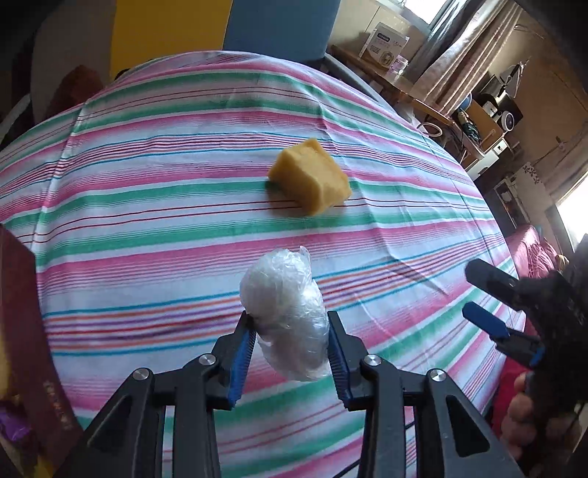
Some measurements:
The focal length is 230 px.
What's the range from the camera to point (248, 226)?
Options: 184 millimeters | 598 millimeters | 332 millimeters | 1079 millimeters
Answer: 184 millimeters
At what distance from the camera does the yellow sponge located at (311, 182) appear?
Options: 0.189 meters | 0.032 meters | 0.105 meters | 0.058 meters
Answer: 0.189 meters
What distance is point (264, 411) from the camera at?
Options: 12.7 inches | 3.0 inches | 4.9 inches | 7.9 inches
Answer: 4.9 inches
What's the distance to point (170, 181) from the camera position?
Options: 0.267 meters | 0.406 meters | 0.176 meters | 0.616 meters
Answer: 0.176 meters
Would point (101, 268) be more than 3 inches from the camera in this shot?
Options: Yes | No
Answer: Yes
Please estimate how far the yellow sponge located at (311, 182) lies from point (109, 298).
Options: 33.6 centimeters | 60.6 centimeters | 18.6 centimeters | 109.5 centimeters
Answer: 18.6 centimeters
